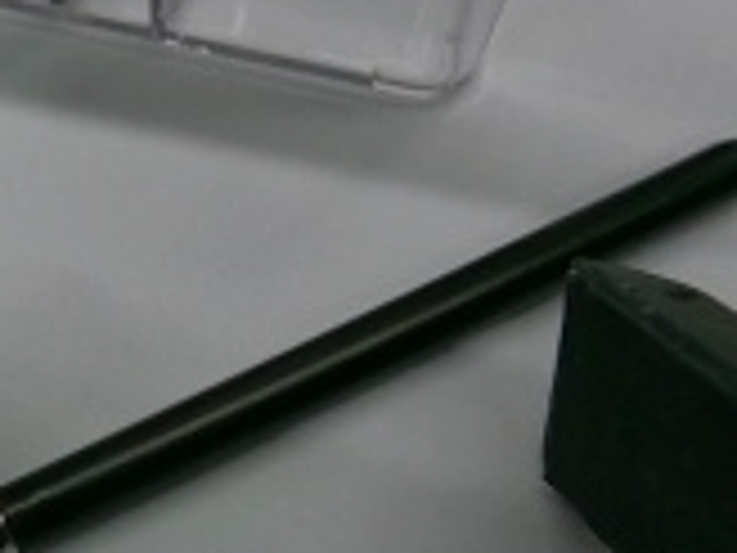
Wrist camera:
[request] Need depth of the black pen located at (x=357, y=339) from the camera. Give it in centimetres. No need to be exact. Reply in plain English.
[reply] The camera is separated from the black pen located at (x=357, y=339) by 11 cm.
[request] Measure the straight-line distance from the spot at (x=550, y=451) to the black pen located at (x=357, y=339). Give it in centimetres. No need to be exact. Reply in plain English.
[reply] As the crow flies, the spot at (x=550, y=451) to the black pen located at (x=357, y=339) is 2 cm.
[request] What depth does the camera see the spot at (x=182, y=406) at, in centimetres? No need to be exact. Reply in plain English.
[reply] The estimated depth of the spot at (x=182, y=406) from the camera is 10 cm.
